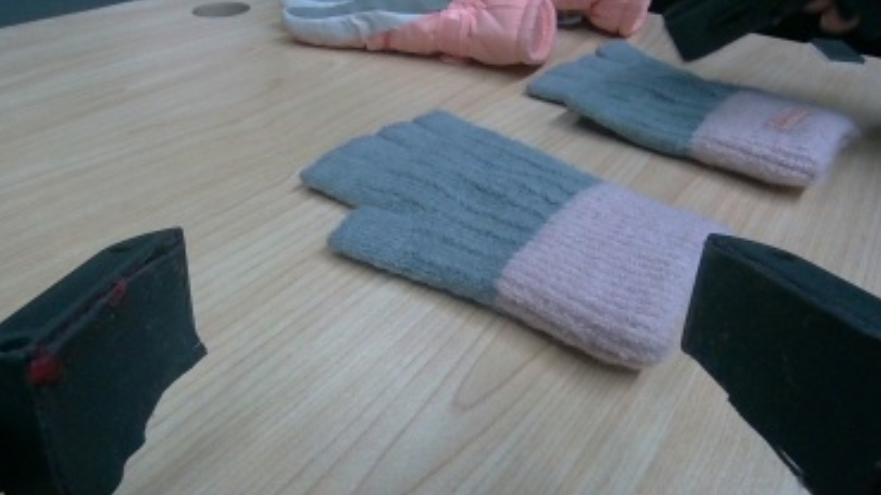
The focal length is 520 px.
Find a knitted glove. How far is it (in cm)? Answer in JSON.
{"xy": [732, 127], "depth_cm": 25.2}
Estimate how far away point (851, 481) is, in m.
0.061
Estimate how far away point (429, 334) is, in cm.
16.5
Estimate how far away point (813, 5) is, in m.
0.232
